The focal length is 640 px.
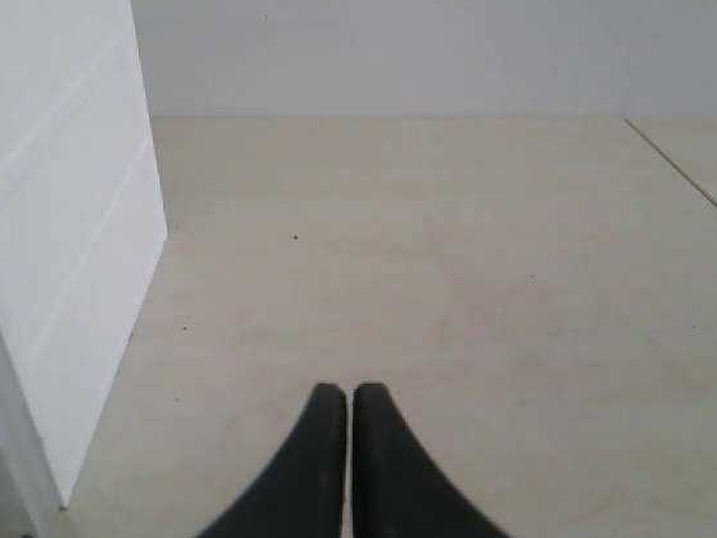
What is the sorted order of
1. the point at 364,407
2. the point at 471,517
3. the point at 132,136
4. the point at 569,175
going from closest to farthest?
the point at 471,517, the point at 364,407, the point at 132,136, the point at 569,175

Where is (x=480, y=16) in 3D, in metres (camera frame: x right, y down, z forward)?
(0.113, -0.234, 0.590)

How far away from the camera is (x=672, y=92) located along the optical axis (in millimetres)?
644

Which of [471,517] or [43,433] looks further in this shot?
[43,433]

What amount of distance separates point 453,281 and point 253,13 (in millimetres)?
332

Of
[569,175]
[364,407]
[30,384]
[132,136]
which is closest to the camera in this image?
[364,407]

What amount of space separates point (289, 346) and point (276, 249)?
0.331 ft

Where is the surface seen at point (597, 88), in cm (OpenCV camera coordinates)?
(23.8, -18.0, 63.7)

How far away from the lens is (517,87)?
0.63 meters

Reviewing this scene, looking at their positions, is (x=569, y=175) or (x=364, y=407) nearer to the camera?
(x=364, y=407)

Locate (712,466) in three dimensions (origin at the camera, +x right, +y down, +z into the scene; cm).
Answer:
(16.2, 9.0, 29.8)

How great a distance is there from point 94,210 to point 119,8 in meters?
0.11

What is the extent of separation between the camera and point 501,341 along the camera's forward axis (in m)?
0.36

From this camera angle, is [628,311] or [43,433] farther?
[628,311]

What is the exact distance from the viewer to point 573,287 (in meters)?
0.41

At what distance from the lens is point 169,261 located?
1.389 ft

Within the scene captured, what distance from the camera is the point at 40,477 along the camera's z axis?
0.25 m

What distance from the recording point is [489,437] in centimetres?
30.7

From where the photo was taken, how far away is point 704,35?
0.61 m

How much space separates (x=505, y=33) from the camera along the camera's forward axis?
1.970 ft

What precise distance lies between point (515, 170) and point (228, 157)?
248 mm

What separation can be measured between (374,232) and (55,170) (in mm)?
244

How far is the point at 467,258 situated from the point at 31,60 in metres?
0.29
